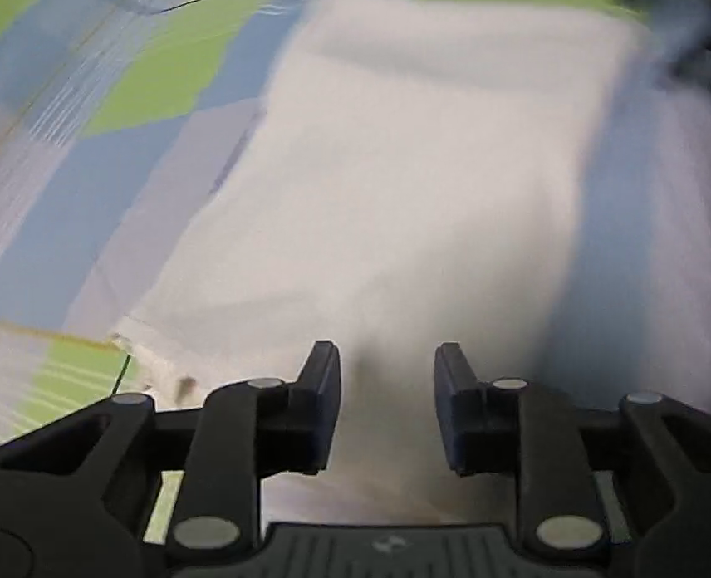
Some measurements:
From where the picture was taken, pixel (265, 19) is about 44.9 cm away.
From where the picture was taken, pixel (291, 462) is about 10.2 cm away.
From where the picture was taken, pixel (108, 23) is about 57.4 cm away.
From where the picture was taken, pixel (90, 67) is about 55.1 cm away.
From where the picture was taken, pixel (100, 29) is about 56.9 cm away.
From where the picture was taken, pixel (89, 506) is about 6.6 cm away.
